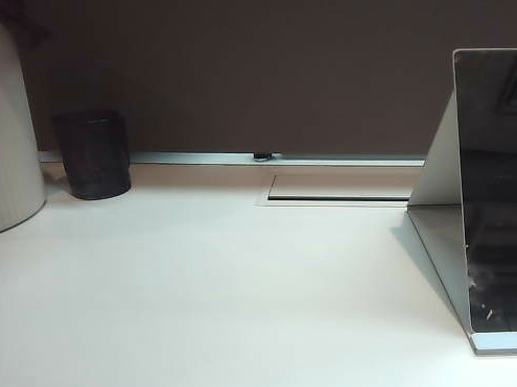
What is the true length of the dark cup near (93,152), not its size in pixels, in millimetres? 109
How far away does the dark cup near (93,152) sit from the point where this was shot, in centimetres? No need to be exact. 57
